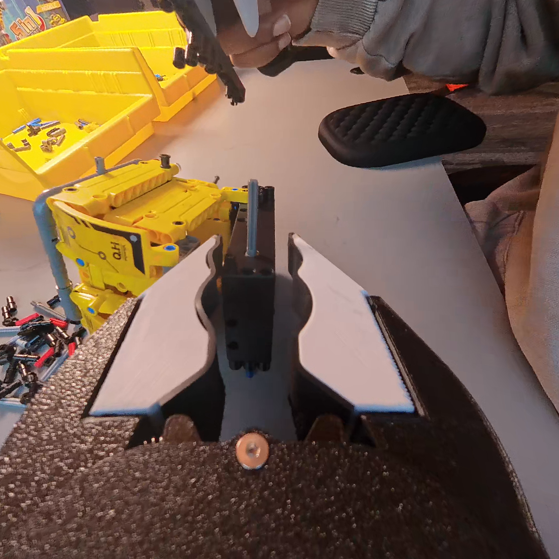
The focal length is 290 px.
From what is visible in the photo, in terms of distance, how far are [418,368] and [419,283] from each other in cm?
17.1

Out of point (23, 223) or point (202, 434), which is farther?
point (23, 223)

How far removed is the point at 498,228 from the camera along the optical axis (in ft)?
0.854

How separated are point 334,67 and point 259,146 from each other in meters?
0.298

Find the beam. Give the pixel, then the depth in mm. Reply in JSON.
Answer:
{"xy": [211, 50], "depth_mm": 152}

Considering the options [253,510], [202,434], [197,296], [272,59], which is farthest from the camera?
[272,59]

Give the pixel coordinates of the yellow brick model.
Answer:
(126, 220)

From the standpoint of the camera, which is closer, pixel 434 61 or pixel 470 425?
pixel 470 425

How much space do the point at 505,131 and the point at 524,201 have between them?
1.874 meters

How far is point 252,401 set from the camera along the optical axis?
18.2cm

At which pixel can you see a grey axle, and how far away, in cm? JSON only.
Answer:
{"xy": [252, 224], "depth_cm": 13.3}

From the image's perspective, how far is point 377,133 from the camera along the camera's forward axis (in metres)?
0.331

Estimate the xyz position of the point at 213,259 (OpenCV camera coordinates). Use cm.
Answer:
(-2.8, -0.9, 11.7)

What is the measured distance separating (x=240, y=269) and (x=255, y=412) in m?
0.101

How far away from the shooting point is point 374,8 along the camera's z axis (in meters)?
0.242

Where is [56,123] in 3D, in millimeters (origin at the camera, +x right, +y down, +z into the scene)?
(-383, -269, 456)

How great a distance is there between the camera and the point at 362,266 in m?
0.242

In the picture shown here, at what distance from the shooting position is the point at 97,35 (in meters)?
0.538

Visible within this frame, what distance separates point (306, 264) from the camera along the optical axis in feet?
0.372

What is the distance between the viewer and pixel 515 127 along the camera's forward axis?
65.14 inches
